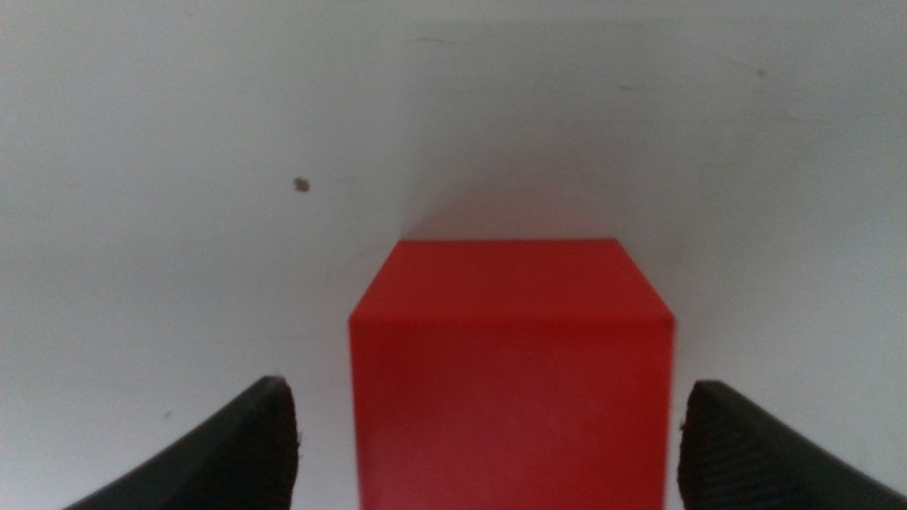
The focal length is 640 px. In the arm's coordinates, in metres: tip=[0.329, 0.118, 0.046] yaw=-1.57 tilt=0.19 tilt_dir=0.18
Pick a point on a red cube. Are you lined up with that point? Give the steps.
Red cube: pixel (510, 374)
Where the gripper would land: (483, 431)
Error right in the image ≈ 0.004 m
Error up in the image ≈ 0.017 m
Image right, in the arm's axes = (cos(yaw), sin(yaw)) = (cos(-1.57), sin(-1.57)) = (0.001, -1.000)
Image up, in the arm's axes = (-sin(yaw), cos(yaw)) = (1.000, 0.001)
Move = error right · image right + error up · image up = 0.004 · (0.001, -1.000) + 0.017 · (1.000, 0.001) = (0.017, -0.004) m
Goal = tip + move = (0.329, 0.118) + (0.017, -0.004) = (0.346, 0.114) m
Distance to move = √(0.017² + (-0.004)²) = 0.017 m
Lined up (within 0.02 m)? 0.017 < 0.02, so yes
